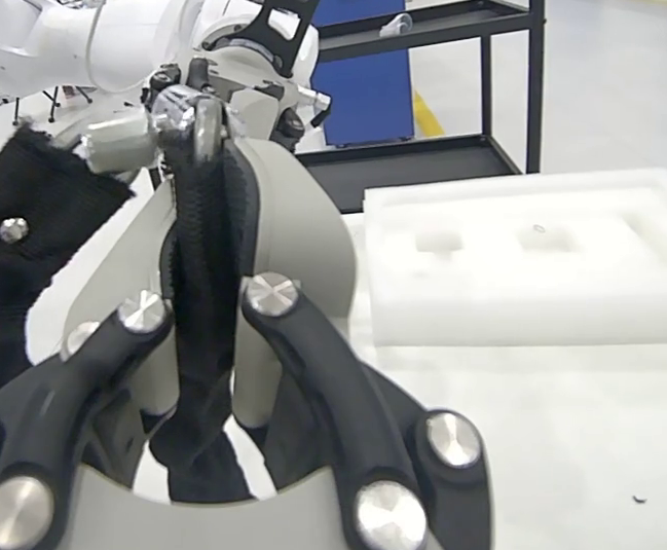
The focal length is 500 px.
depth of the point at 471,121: 230.8 cm
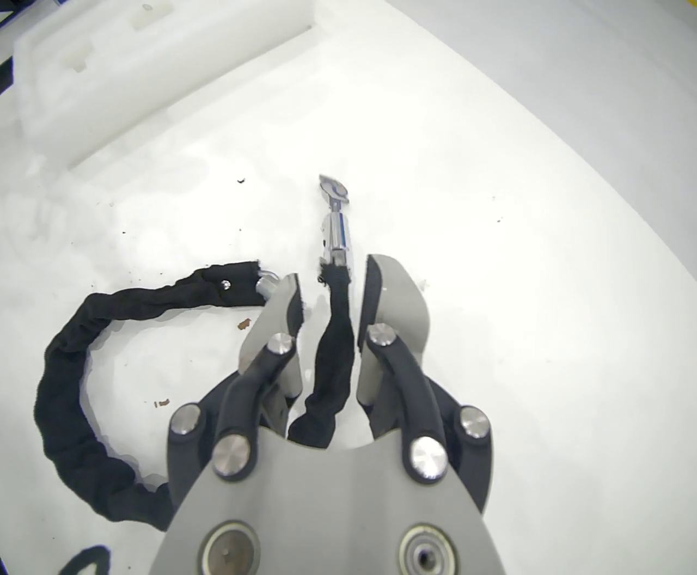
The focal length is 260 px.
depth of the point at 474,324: 18.4 cm
